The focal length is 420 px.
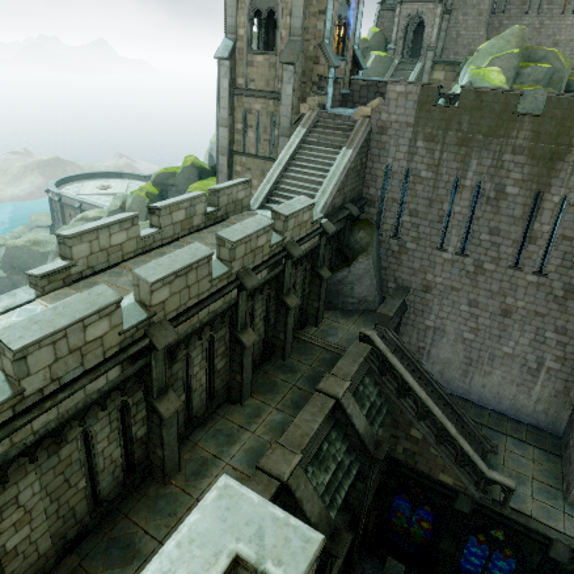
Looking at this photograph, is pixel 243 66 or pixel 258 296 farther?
pixel 243 66

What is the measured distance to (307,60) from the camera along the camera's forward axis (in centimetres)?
2071

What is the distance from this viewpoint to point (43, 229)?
5809 cm

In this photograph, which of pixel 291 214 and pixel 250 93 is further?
pixel 250 93

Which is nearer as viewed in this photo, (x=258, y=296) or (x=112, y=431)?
(x=112, y=431)

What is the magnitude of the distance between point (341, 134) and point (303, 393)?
12.0m

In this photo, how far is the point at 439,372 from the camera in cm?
2211

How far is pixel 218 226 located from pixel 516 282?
1349cm

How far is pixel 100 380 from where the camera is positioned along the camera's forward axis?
29.5 feet

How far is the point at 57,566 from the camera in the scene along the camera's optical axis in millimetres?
10016

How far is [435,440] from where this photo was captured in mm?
17227

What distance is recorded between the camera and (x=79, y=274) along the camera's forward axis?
11.7m

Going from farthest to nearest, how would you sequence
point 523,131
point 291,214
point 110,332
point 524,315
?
1. point 524,315
2. point 523,131
3. point 291,214
4. point 110,332

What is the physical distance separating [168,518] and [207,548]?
8.01 metres

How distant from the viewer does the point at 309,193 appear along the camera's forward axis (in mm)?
18114

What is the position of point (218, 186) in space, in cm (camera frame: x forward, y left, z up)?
(1618, 273, 399)

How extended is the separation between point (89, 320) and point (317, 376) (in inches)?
385

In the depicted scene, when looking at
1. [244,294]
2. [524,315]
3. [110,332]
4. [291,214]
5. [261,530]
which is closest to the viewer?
[261,530]

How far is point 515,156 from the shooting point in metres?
17.1

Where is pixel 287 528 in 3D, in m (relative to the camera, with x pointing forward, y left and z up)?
(4.49, 0.00, -2.39)

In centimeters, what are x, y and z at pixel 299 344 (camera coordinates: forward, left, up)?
(1788, -50, -230)

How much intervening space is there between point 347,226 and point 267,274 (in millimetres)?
6970

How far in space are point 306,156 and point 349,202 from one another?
9.88ft
